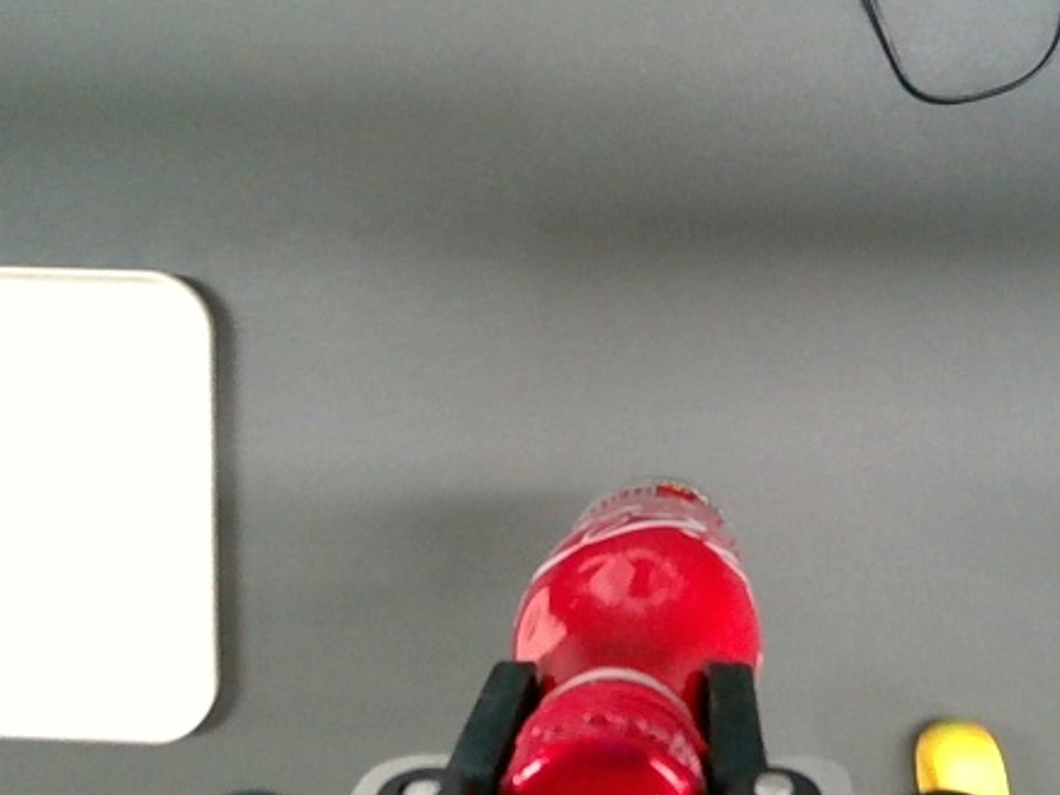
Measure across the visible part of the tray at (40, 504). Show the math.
Actual size ≈ 26.7 cm
Edge pixels: (48, 271), (48, 740)
Size in pixels = 740 − 271 = 469 px
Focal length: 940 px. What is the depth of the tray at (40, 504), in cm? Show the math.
Distance from the camera = focal length × actual size / size in pixels = 940 × 26.7 / 469 = 53.5 cm
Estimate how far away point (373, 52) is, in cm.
50.0
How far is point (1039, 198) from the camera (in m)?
0.507
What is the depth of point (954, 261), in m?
0.509
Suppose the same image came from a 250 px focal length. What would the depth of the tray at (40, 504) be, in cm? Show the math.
Distance from the camera = focal length × actual size / size in pixels = 250 × 26.7 / 469 = 14.2 cm
